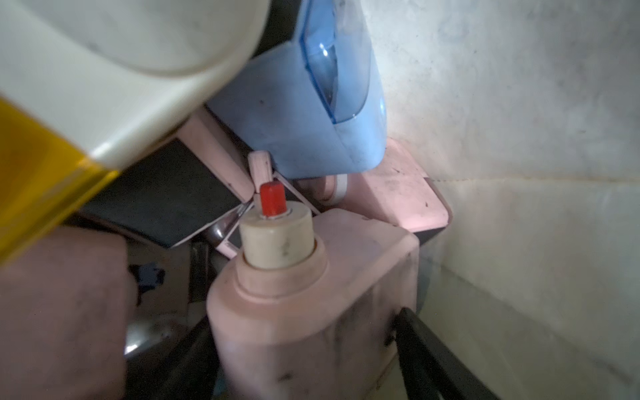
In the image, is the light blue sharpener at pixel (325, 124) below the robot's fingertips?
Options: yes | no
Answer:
no
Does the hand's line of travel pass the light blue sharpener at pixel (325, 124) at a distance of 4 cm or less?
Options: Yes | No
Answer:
No
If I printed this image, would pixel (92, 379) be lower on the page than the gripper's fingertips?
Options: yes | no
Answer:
yes
